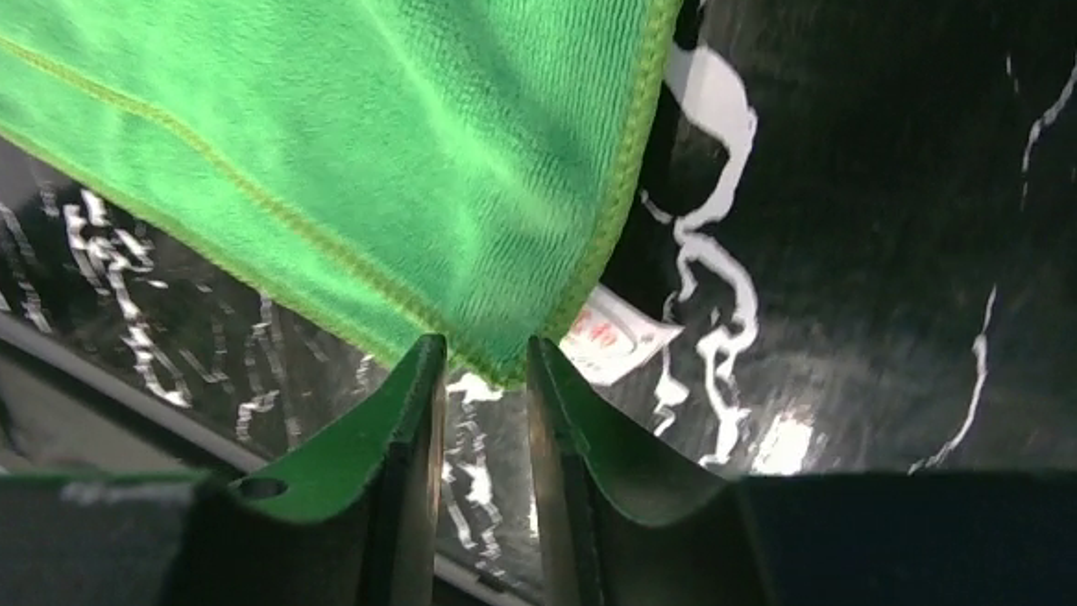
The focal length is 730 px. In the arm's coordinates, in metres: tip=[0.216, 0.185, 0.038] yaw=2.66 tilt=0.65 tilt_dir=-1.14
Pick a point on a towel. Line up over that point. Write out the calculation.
Towel: at (348, 45)
Where the gripper would land: (525, 312)
Offset right in the picture ≈ -0.046 m
Offset up in the picture ≈ 0.054 m
Picture right, in the arm's axes = (cos(yaw), sin(yaw)) = (cos(2.66), sin(2.66)) = (-0.886, 0.463)
Picture up, in the arm's axes = (-sin(yaw), cos(yaw)) = (-0.463, -0.886)
Move = offset right × picture right + offset up × picture up = -0.046 × (-0.886, 0.463) + 0.054 × (-0.463, -0.886) = (0.016, -0.069) m
New position = tip + move = (0.216, 0.185) + (0.016, -0.069) = (0.232, 0.116) m
Length of the move = √(0.016² + (-0.069)²) = 0.071 m
Lined up to begin with (within 0.02 m)? 0.071 ≥ 0.02, so no
